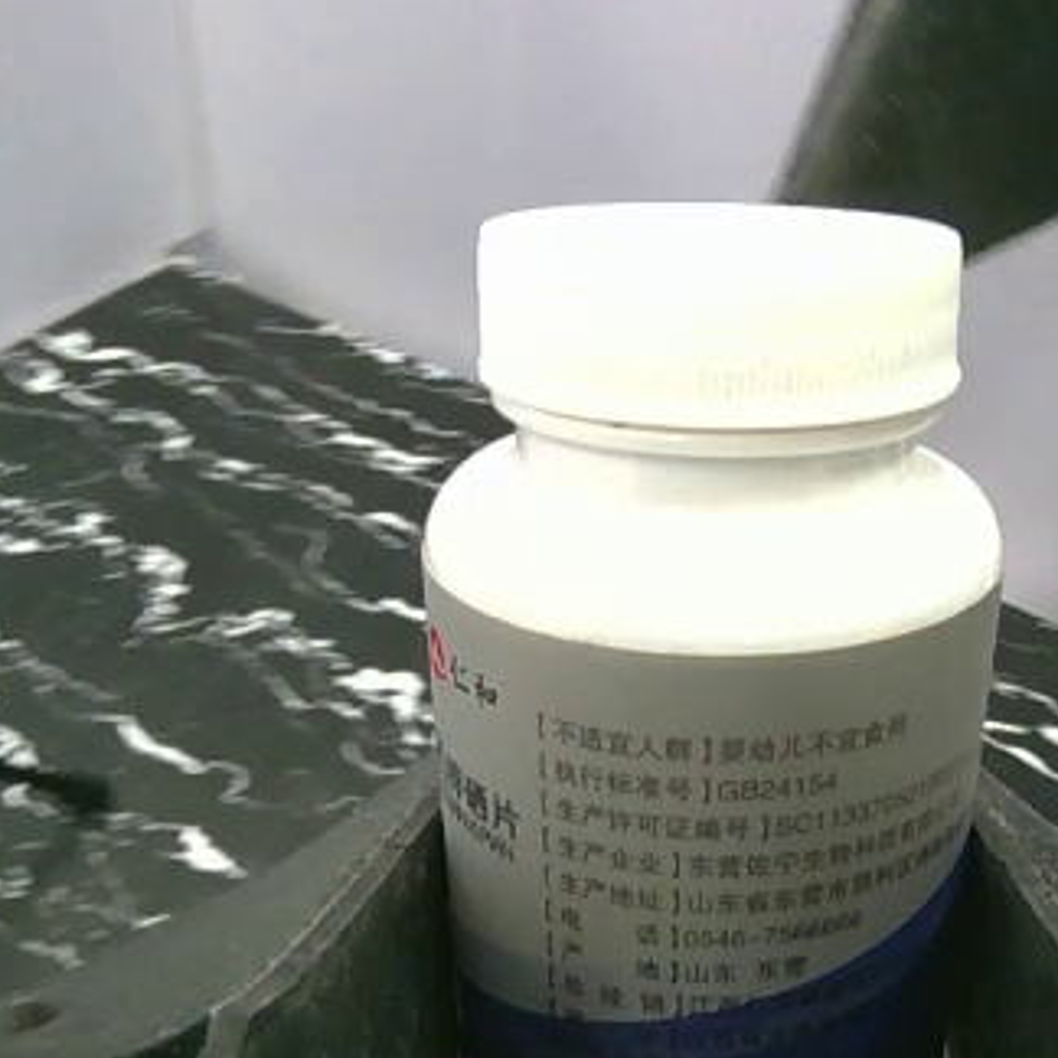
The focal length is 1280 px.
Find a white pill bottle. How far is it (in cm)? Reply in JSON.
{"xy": [713, 586], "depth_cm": 9.2}
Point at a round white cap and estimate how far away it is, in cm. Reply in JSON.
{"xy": [631, 315], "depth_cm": 8.8}
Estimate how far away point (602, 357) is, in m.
0.09
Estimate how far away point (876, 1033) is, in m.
0.11
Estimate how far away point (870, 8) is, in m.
0.16
